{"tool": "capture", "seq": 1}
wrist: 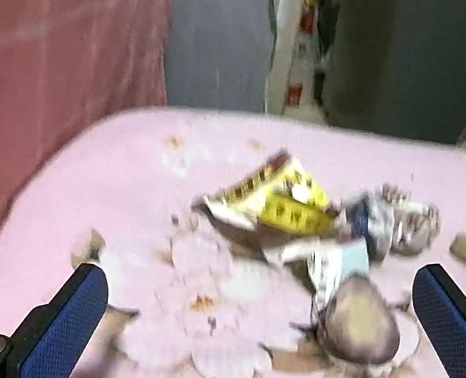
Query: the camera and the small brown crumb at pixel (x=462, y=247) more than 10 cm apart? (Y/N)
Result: Y
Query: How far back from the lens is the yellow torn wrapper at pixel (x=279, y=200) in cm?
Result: The yellow torn wrapper at pixel (x=279, y=200) sits about 19.6 cm away.
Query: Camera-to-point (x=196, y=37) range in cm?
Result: The camera is 64.8 cm from point (x=196, y=37).
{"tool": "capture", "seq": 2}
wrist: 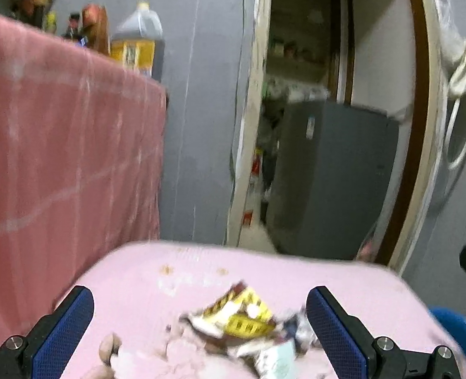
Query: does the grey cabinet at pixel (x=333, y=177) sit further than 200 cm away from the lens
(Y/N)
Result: N
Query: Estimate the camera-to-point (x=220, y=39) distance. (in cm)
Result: It's 60.4 cm away.
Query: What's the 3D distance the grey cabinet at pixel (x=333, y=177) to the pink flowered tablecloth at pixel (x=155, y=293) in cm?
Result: Approximately 104.8 cm.
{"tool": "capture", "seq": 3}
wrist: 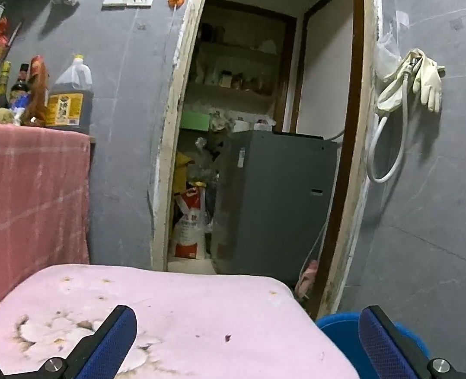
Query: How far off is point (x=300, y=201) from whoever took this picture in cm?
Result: Roughly 131.0 cm from the viewpoint.
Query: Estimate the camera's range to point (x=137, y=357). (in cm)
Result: Looks like 21.7 cm.
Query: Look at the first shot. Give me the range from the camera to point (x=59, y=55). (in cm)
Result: Roughly 24.9 cm from the viewpoint.
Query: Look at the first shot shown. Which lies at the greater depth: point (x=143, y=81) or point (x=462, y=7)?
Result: Point (x=462, y=7) is further away.
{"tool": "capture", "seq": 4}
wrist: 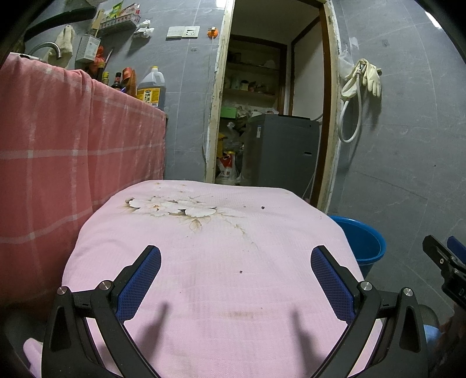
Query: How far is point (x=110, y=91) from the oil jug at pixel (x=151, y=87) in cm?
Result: Approximately 49.3 cm.
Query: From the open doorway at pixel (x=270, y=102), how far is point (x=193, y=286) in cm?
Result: Looks like 227.3 cm.
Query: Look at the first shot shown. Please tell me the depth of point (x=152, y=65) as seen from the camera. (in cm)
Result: I'd say 52.1 cm.
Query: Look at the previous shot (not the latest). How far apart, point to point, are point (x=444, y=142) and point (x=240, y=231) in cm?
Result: ~95.9 cm
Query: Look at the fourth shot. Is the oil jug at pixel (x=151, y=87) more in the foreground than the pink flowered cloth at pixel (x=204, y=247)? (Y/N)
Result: N
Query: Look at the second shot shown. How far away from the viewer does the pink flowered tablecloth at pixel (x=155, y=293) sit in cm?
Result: 22.8 cm from the camera.
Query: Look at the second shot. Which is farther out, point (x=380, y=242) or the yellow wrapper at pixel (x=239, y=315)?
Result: Farther: point (x=380, y=242)
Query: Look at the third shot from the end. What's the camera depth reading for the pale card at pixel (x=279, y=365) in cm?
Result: Around 15.6 cm.
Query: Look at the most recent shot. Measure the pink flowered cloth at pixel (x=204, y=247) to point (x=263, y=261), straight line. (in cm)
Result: Looks like 7.0 cm.
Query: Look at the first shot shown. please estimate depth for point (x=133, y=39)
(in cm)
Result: Looks like 41.0 cm.
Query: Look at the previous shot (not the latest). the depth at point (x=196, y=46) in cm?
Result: I'd say 193.1 cm.
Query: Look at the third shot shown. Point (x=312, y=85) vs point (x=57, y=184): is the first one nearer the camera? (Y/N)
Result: N
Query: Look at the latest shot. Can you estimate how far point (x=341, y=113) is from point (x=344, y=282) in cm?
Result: I'd say 95.4 cm.
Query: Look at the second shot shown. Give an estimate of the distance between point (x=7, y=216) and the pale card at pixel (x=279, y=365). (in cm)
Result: It comes to 22.3 cm.
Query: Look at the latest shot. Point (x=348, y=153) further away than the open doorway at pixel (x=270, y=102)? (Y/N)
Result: N
